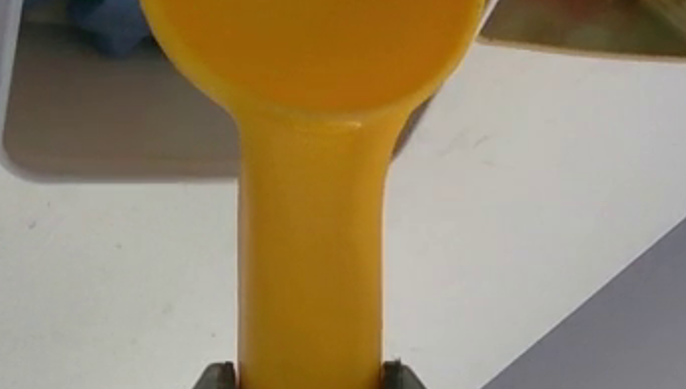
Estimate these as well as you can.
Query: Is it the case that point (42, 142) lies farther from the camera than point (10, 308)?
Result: No
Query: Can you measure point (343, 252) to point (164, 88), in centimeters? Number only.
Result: 10.0
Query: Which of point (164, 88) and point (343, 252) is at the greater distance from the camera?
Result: point (164, 88)
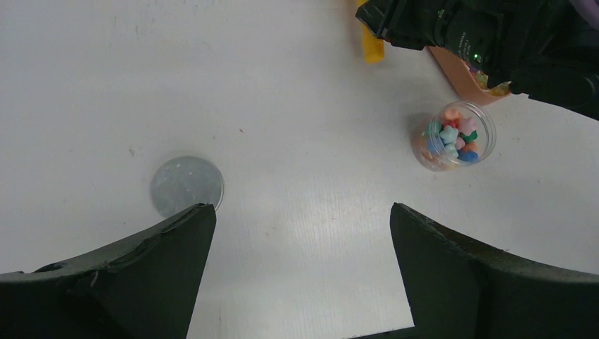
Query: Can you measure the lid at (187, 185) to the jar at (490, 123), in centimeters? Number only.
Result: 38.3
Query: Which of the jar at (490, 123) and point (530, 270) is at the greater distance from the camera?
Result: jar at (490, 123)
